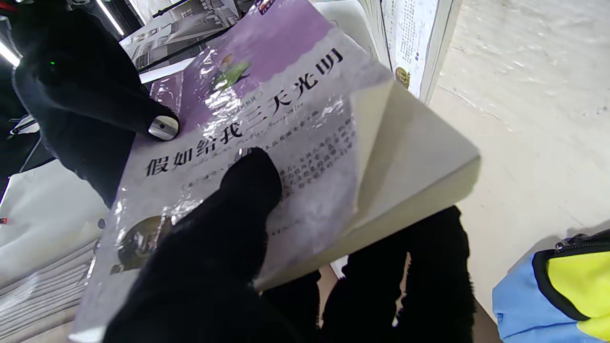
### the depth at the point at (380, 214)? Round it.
8 cm

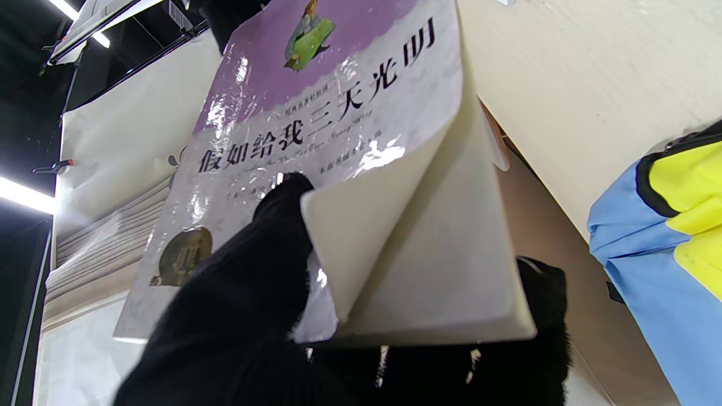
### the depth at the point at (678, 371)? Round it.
25 cm

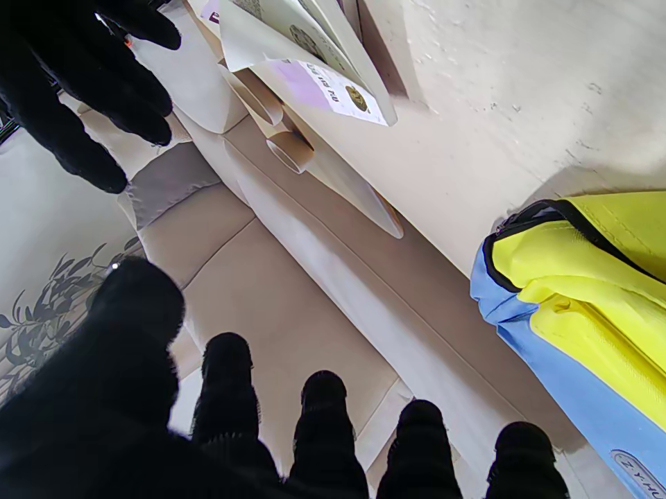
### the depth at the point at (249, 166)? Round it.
71 cm

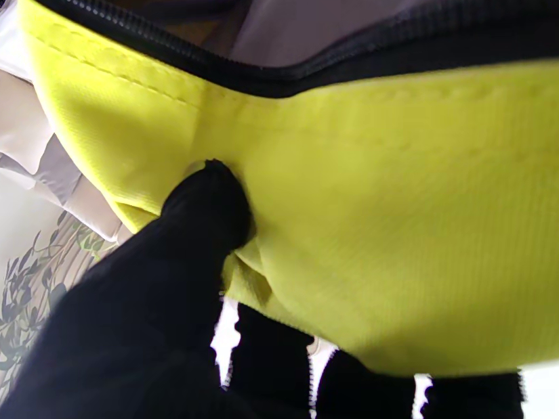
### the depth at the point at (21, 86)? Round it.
84 cm

